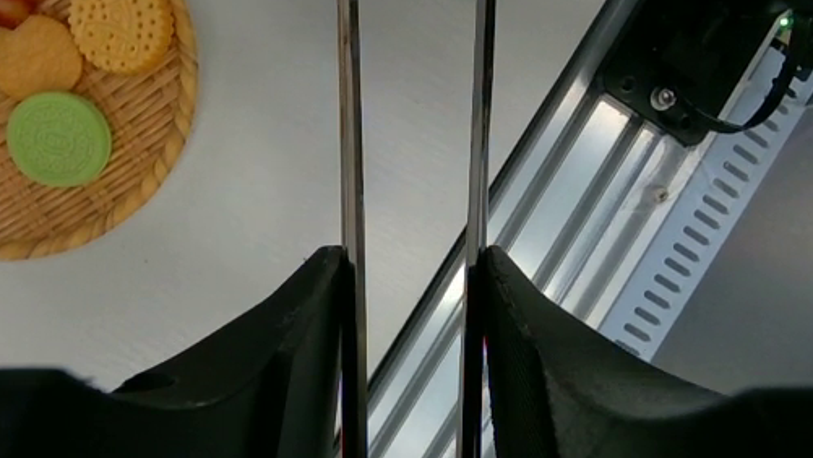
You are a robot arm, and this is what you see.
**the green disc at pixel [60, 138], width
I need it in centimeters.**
4.6cm

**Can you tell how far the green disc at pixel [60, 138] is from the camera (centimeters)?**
28.7cm

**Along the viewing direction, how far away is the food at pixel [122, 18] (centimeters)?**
28.0cm

